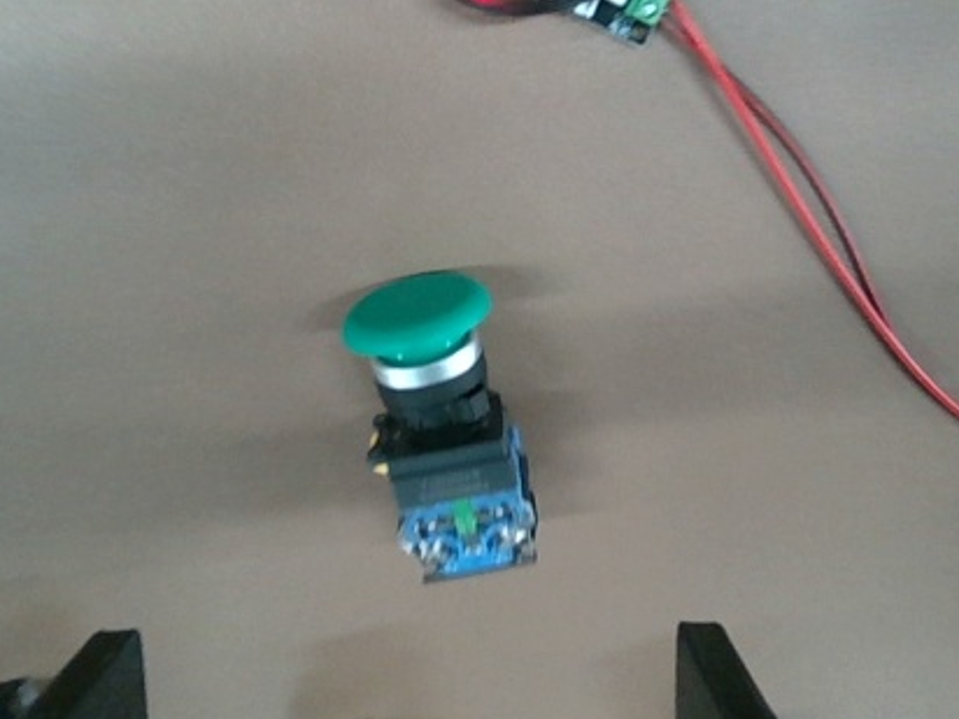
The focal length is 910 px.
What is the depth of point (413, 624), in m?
0.286
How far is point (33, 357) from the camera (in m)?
0.253
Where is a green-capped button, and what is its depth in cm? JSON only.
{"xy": [415, 319], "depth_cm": 22.6}
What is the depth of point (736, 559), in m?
0.279
